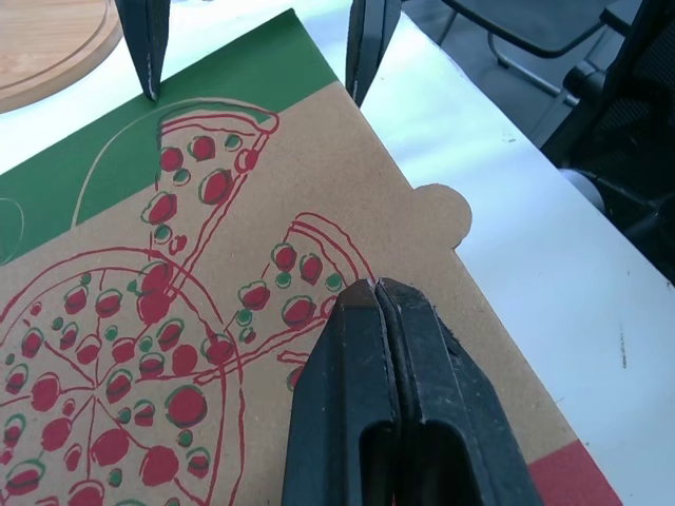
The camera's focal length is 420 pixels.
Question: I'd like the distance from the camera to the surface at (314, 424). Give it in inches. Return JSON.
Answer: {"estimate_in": 2.4}

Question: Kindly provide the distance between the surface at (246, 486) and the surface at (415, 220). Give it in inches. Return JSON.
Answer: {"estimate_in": 3.0}

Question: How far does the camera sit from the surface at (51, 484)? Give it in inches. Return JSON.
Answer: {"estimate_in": 4.2}

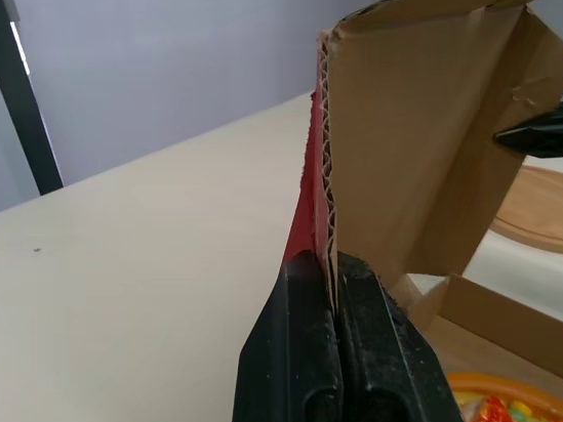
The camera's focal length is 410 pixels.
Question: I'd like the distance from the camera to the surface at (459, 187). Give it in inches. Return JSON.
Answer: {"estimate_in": 10.8}

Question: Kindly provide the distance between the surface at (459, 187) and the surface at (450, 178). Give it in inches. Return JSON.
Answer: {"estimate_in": 0.4}

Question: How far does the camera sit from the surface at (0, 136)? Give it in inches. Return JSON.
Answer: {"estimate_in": 25.7}

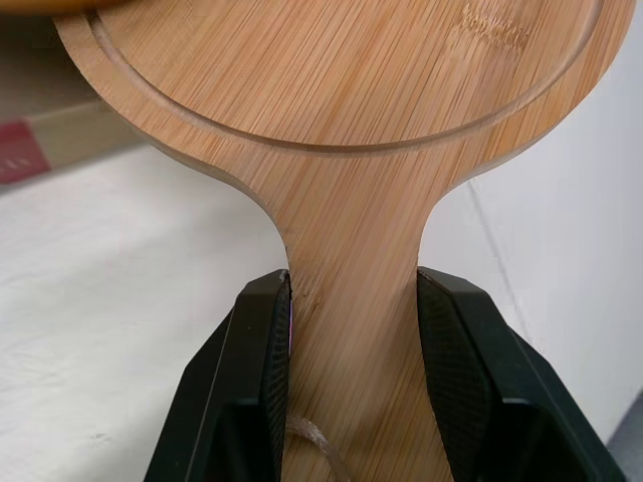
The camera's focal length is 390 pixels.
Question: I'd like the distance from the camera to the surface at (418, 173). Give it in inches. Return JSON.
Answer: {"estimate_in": 4.0}

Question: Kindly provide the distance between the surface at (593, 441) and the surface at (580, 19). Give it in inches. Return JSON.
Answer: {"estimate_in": 4.9}

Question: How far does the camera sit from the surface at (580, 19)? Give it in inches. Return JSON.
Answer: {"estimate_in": 4.7}

